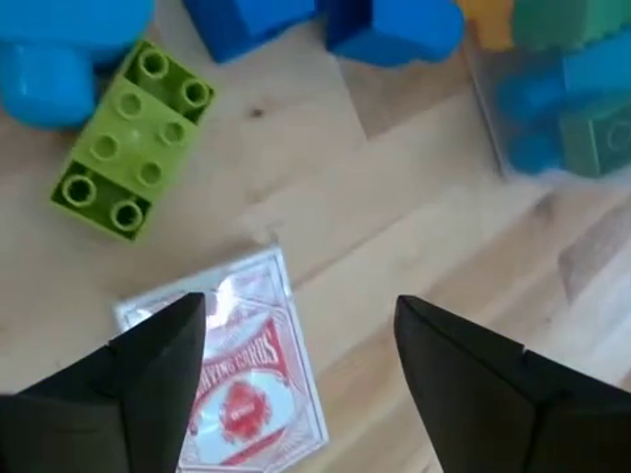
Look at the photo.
- A person stands across from the camera looking straight at it. To that person, is the playing-card pack on the right or left side of the green block at pixel (132, 137)?
- Left
- If the green block at pixel (132, 137) and the playing-card pack exchange spots in this image, where does the playing-card pack sit relative to the green block at pixel (132, 137), left or right?
- Left
- If y counts upward from the bottom of the image, does min(y of the playing-card pack, y of the green block at pixel (132, 137)) equal the y of the playing-card pack?
- Yes
